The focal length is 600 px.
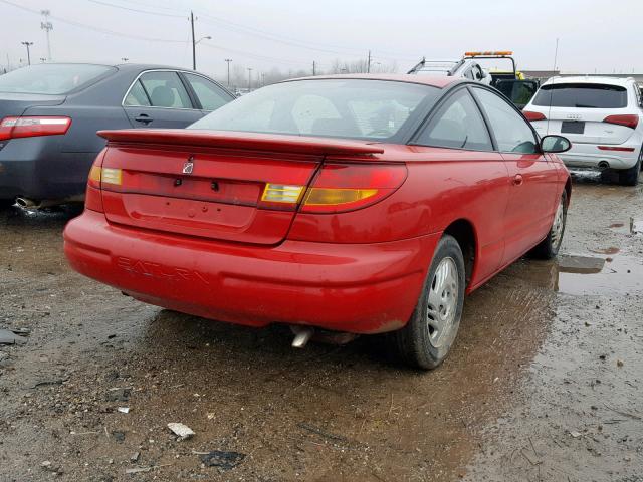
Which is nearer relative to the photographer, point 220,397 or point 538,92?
point 220,397

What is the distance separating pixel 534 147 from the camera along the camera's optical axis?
4262 mm

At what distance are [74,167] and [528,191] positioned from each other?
3.70 m

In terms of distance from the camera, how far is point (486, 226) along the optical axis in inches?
129

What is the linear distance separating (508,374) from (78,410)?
202 cm

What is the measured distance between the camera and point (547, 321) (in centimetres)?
374

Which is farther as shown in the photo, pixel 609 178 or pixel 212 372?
pixel 609 178

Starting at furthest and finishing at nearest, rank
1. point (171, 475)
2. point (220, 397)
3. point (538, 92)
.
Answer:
point (538, 92) > point (220, 397) > point (171, 475)

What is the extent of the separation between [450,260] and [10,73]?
16.9 ft

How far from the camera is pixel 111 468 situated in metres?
2.13

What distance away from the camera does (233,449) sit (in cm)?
228

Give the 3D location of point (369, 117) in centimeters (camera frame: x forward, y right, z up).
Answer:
(302, 24, 62)

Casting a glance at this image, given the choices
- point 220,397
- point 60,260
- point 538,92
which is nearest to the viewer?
point 220,397

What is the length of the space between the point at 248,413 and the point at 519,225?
2212 mm

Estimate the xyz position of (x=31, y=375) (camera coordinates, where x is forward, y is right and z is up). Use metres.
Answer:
(2.79, -1.35, -0.62)

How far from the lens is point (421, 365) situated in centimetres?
290

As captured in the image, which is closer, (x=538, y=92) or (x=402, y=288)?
(x=402, y=288)

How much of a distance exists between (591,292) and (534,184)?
964mm

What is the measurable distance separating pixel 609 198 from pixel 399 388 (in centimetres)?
700

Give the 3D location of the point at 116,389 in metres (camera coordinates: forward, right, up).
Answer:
(2.69, -0.92, -0.67)

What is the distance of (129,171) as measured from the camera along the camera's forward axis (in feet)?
8.92

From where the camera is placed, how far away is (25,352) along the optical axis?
3.02m

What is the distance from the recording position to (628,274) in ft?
15.7
